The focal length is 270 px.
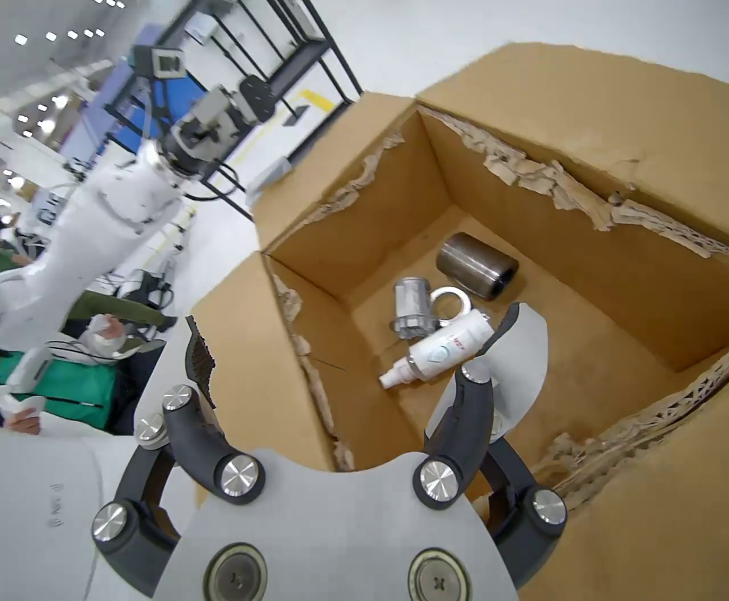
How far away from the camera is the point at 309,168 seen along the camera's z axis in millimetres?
346

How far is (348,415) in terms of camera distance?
22.1 cm

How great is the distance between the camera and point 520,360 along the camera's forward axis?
0.075 metres

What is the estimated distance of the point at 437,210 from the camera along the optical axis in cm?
38.4

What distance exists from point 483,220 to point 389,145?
0.151 m

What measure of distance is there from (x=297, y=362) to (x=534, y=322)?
174 mm

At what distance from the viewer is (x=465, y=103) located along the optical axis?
0.745ft

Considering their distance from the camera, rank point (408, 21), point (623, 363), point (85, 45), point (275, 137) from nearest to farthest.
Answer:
point (623, 363) → point (408, 21) → point (275, 137) → point (85, 45)

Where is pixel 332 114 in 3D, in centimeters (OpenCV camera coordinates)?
(-9.1, -89.1, 134.0)

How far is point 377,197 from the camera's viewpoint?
33.8cm

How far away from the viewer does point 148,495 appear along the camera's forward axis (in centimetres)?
6.8

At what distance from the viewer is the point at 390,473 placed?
61mm

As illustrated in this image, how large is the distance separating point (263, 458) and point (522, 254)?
0.337m

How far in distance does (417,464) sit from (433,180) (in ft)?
1.154

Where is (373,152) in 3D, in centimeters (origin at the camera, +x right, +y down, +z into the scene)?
(2.5, -15.3, 29.6)

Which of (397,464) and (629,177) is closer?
(397,464)

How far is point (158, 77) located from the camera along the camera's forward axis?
0.315 m

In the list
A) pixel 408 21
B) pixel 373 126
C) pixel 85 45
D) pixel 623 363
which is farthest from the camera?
pixel 85 45

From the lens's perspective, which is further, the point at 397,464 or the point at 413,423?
the point at 413,423

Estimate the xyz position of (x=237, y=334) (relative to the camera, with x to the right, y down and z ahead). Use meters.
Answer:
(-0.110, 0.042, 0.266)

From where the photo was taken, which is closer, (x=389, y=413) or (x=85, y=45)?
(x=389, y=413)

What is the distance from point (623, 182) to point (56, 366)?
1.393m

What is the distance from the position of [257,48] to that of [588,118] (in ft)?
14.066
